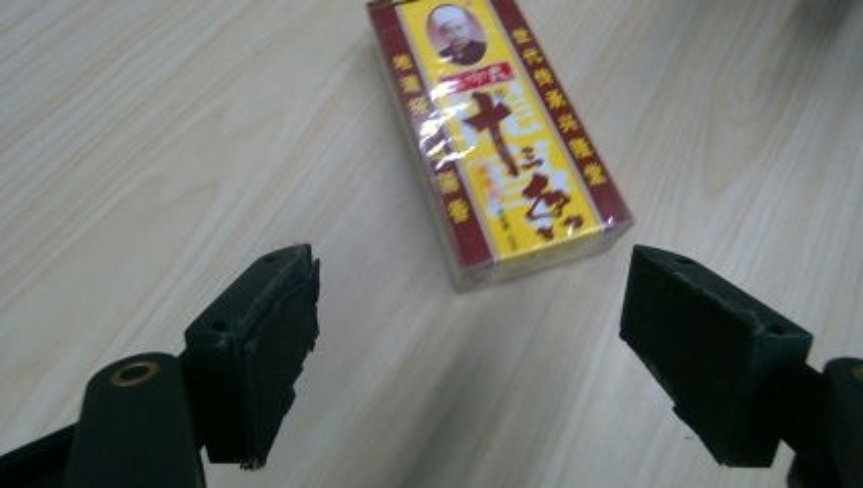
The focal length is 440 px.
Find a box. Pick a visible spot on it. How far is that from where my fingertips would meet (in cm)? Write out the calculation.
Where the fingertips would meet: pixel (469, 273), depth ≈ 11.4 cm
Box: pixel (532, 212), depth ≈ 14.2 cm
Forward = object depth − fingertip depth = 14.2 − 11.4 = 2.8 cm
Right of the fingertips ≈ 2.3 cm
Down from the fingertips ≈ -1.8 cm
Distance = √(forward² + right² + down²) = √(2.8² + 2.3² + (-1.8)²) = 4.0 cm
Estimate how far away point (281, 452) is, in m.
0.136
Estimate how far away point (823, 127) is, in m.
0.185
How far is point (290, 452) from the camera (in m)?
0.136
